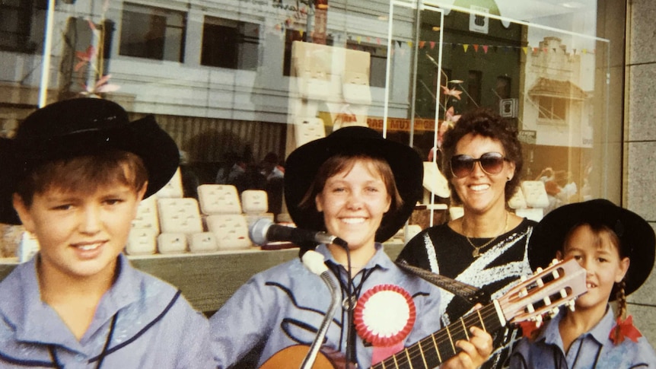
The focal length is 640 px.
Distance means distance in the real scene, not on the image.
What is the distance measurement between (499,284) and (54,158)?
7.50 feet

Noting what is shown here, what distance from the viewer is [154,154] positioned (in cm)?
235

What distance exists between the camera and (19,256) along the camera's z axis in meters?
2.11

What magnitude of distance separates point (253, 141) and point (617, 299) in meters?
2.33

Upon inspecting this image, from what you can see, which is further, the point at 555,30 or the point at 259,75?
the point at 555,30

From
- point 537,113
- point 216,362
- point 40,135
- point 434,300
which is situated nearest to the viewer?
point 40,135

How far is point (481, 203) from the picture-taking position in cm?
342

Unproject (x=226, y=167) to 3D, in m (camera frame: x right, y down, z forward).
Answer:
(-0.41, -0.07, 2.56)

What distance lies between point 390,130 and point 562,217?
127 centimetres

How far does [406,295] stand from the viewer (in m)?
2.97

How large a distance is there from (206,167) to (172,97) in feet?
0.99

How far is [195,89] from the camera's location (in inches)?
96.9

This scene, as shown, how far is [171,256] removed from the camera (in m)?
2.41

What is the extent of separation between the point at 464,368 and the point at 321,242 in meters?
0.97

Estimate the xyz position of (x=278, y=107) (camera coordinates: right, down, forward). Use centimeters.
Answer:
(-21, -32, 268)

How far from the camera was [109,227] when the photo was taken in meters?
2.24

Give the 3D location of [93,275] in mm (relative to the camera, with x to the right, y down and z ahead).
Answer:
(-814, 317, 2207)

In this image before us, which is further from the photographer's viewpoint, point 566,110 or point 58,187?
point 566,110

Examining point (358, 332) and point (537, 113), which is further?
point (537, 113)

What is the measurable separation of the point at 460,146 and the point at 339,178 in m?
0.87

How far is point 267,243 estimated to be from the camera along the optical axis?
2596 mm

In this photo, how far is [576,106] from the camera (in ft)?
13.3

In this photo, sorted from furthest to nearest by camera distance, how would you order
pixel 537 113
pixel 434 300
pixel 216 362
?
pixel 537 113 → pixel 434 300 → pixel 216 362
